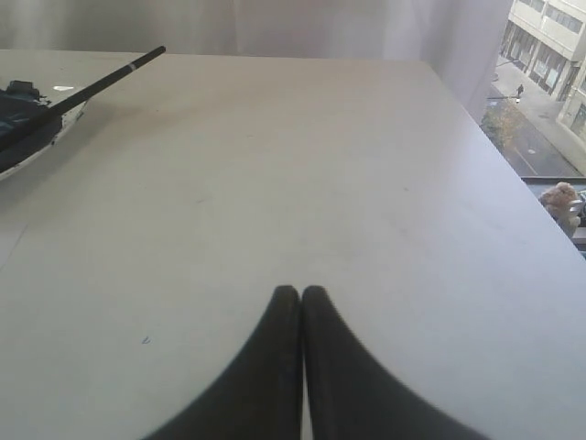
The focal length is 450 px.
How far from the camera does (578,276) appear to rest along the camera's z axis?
0.34 metres

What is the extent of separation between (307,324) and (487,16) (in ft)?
2.60

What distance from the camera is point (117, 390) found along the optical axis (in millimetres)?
257

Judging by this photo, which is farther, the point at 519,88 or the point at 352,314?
the point at 519,88

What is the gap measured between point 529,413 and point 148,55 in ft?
1.74

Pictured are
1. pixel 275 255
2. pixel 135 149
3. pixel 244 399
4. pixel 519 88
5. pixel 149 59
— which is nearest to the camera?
pixel 244 399

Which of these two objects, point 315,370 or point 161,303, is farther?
point 161,303

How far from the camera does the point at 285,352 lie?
85 millimetres

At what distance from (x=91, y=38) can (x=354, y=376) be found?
81.1 centimetres

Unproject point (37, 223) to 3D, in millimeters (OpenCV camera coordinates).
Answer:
(-204, 18, 367)

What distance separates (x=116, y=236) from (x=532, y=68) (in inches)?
120.66

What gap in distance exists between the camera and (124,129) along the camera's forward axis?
49.5 cm

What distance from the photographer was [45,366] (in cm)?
26.7

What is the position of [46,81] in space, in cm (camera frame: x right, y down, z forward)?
(-31.6, -15.4, 58.8)

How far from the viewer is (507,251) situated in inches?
14.27

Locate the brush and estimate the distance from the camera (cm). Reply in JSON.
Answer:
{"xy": [105, 78], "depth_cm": 52.2}

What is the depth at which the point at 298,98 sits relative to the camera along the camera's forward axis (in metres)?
0.58

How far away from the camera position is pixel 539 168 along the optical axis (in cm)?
213.5
